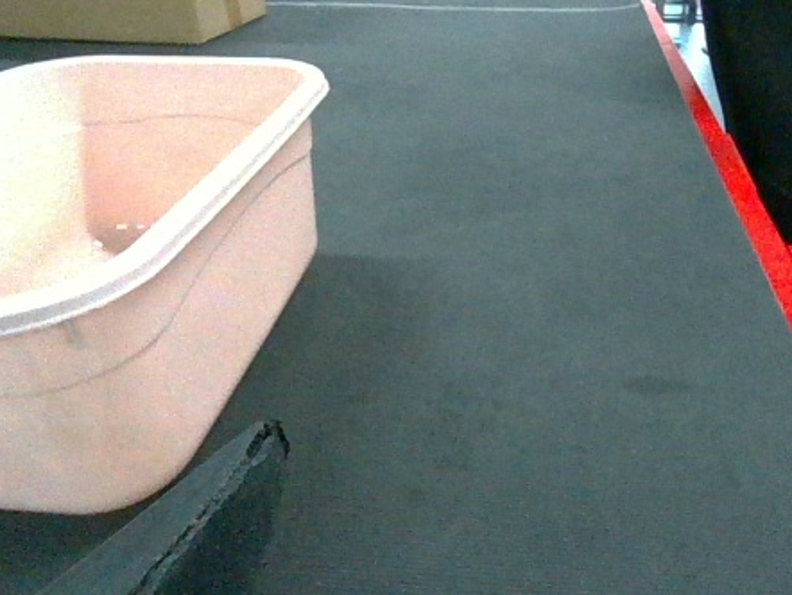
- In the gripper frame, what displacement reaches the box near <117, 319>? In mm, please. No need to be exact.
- Left by 166 millimeters; down by 86 millimeters; forward by 161 millimeters.
